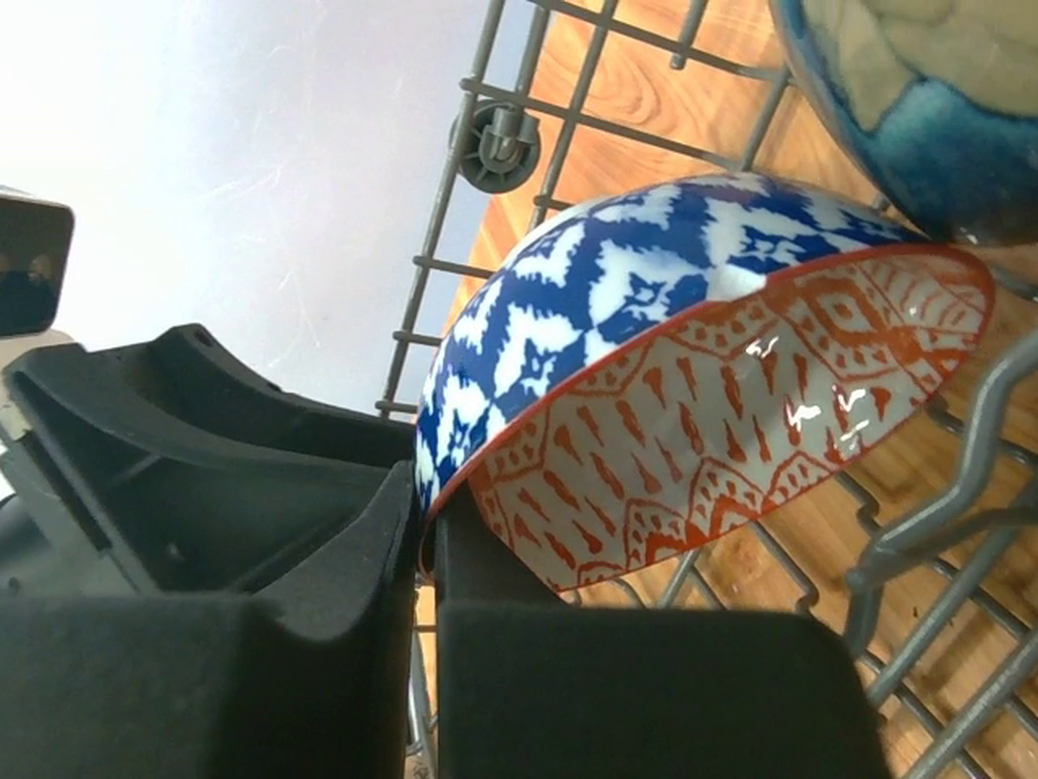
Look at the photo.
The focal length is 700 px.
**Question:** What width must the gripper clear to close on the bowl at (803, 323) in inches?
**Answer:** approximately 3.3 inches

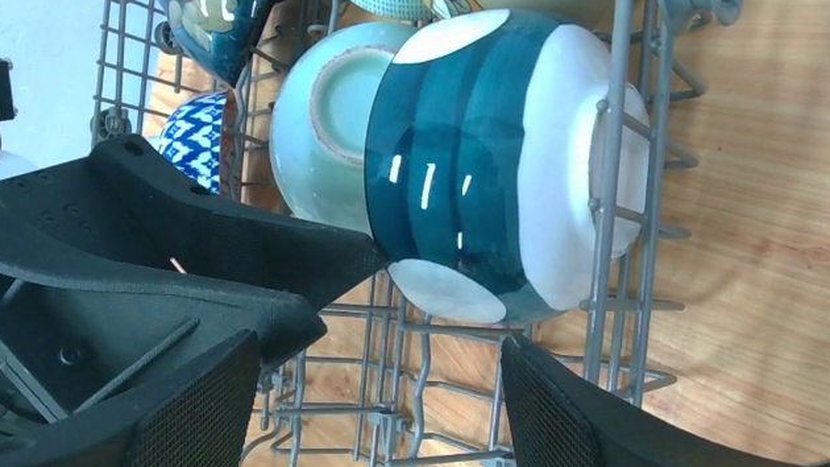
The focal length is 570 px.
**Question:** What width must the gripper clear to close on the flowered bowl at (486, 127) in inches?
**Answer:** approximately 3.0 inches

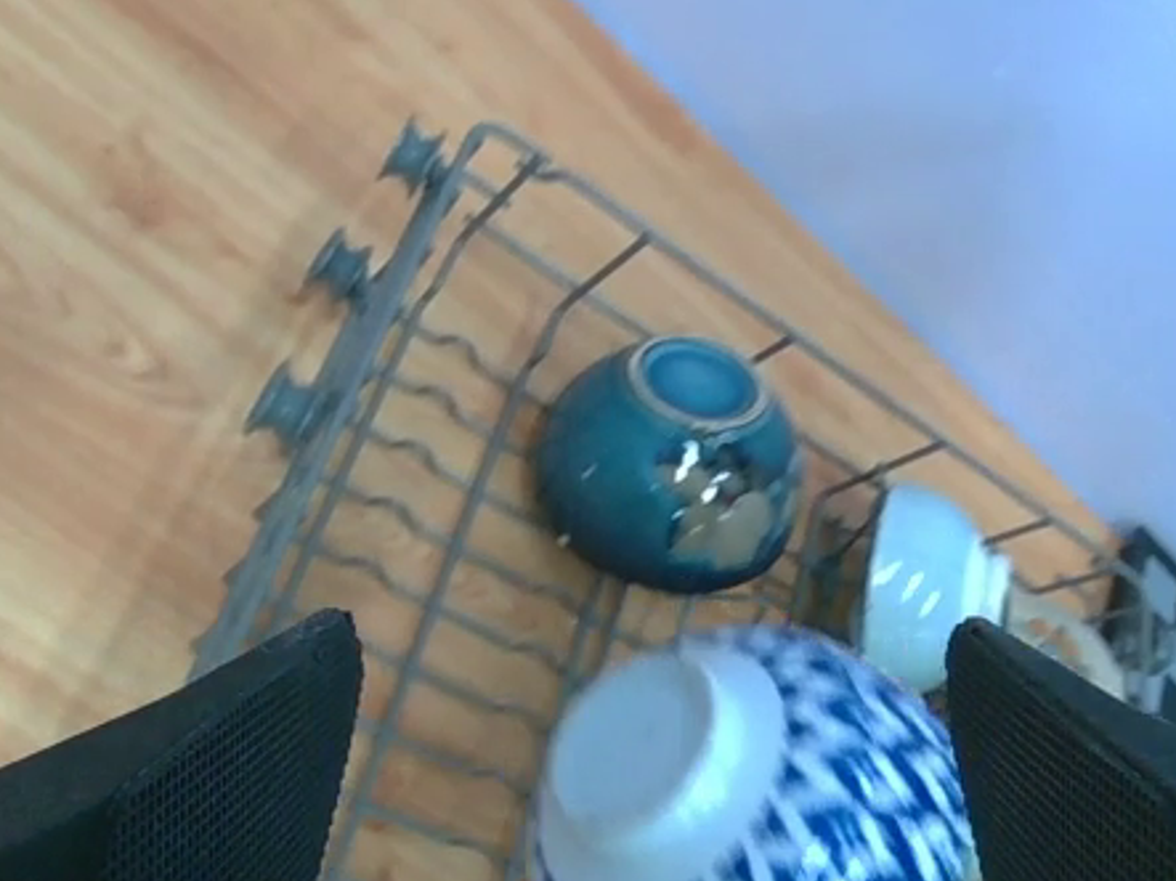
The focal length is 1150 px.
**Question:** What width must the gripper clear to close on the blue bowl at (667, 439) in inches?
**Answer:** approximately 4.4 inches

